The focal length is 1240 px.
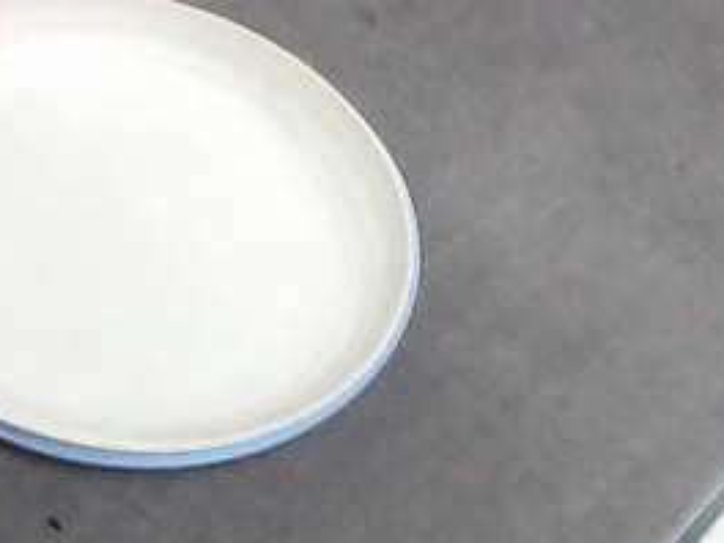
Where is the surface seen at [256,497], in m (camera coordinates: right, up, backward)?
(-0.036, -0.078, -0.426)

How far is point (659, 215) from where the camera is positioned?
1.763ft

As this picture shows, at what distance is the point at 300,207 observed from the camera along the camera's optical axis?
49.3 cm

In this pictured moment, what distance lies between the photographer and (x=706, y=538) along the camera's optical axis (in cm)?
44.7

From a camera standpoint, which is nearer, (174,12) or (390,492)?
(390,492)

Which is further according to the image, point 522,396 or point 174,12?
point 174,12

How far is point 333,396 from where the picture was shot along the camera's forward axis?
0.434 meters

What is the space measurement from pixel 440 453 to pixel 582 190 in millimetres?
151

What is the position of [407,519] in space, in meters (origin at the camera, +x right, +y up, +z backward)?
(0.015, -0.087, -0.430)

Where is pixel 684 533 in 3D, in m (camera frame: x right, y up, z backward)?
(0.120, -0.097, -0.449)

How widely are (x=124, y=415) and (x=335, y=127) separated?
6.12 inches

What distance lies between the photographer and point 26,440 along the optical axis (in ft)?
1.349

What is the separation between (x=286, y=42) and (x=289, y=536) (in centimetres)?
23.3

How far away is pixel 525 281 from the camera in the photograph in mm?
503

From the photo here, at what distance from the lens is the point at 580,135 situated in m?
0.556

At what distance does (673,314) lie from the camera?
50.6 centimetres

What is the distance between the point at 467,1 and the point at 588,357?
196 mm

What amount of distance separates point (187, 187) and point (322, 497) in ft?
0.445

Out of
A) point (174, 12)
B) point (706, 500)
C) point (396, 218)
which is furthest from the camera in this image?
point (174, 12)

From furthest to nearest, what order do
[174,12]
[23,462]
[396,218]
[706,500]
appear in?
1. [174,12]
2. [396,218]
3. [706,500]
4. [23,462]

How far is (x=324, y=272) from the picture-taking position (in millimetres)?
477

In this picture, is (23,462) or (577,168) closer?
(23,462)

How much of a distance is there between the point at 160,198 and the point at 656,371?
204mm
